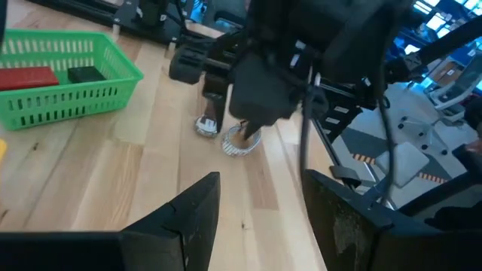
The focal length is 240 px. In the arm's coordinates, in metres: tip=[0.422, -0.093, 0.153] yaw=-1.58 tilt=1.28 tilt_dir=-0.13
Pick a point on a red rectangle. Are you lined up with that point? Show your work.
Red rectangle: at (19, 78)
Where the gripper would land if lowered vertically: below the picture
Offset right in the picture ≈ -0.235 m
Offset up in the picture ≈ 0.184 m
Picture right, in the arm's axes = (cos(yaw), sin(yaw)) = (cos(-1.58), sin(-1.58)) = (-0.009, -1.000)
Picture up, in the arm's axes = (-sin(yaw), cos(yaw)) = (1.000, -0.009)
Move = offset right × picture right + offset up × picture up = -0.235 × (-0.009, -1.000) + 0.184 × (1.000, -0.009) = (0.186, 0.233) m
Goal = tip + move = (0.422, -0.093) + (0.186, 0.233) = (0.608, 0.140) m
Length of the move = √(0.186² + 0.233²) = 0.298 m
Lined up (within 0.02 m)? 0.298 ≥ 0.02, so no
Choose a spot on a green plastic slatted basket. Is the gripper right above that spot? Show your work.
Green plastic slatted basket: at (62, 50)
Where the gripper would land if lowered vertically: below the picture
Offset right in the picture ≈ -0.222 m
Offset up in the picture ≈ 0.246 m
Picture right, in the arm's axes = (cos(yaw), sin(yaw)) = (cos(-1.58), sin(-1.58)) = (-0.009, -1.000)
Picture up, in the arm's axes = (-sin(yaw), cos(yaw)) = (1.000, -0.009)
Move = offset right × picture right + offset up × picture up = -0.222 × (-0.009, -1.000) + 0.246 × (1.000, -0.009) = (0.248, 0.220) m
Goal = tip + move = (0.422, -0.093) + (0.248, 0.220) = (0.670, 0.127) m
Length of the move = √(0.248² + 0.220²) = 0.332 m
Lined up (within 0.02 m)? 0.332 ≥ 0.02, so no
